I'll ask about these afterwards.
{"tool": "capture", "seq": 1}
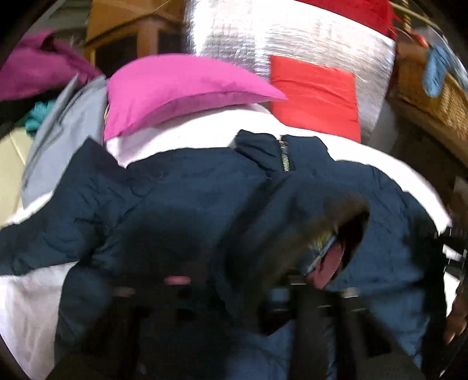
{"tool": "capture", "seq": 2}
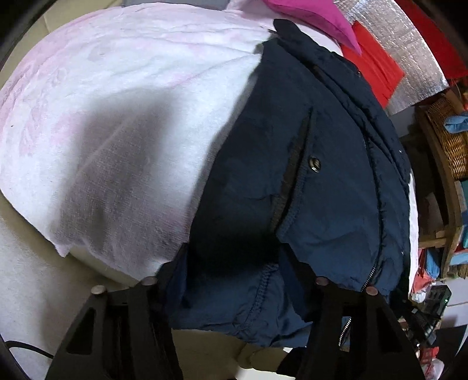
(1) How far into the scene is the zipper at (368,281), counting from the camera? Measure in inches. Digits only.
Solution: 6.3
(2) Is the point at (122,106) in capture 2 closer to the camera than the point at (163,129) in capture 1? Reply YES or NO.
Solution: YES.
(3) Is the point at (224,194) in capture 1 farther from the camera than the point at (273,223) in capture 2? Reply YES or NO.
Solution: YES.
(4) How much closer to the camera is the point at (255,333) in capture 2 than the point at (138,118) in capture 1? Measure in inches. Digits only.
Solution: 5.5
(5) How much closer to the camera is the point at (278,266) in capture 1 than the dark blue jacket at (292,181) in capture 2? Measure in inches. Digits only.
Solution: 1.4
